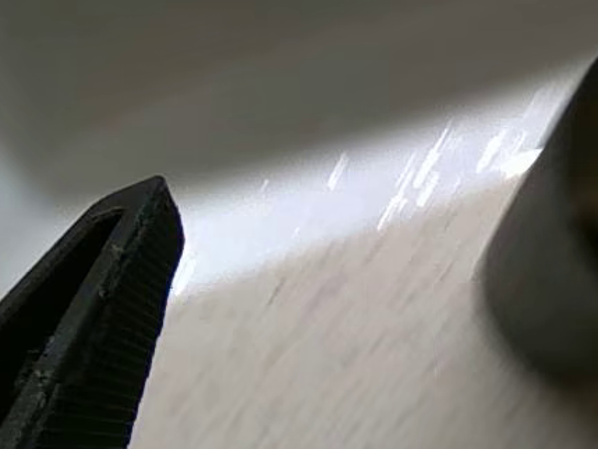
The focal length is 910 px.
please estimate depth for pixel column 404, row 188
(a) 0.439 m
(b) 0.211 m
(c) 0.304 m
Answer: a
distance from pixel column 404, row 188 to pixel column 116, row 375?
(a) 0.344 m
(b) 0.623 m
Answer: a
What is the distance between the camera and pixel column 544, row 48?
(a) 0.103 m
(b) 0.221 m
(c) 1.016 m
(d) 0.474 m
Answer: d
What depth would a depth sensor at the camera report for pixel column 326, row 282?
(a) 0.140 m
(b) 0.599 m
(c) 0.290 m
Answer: c
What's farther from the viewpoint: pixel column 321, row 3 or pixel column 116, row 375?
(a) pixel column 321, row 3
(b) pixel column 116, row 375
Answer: a
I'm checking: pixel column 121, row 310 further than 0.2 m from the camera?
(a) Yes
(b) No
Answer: b
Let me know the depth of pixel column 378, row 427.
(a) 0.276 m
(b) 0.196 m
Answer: a
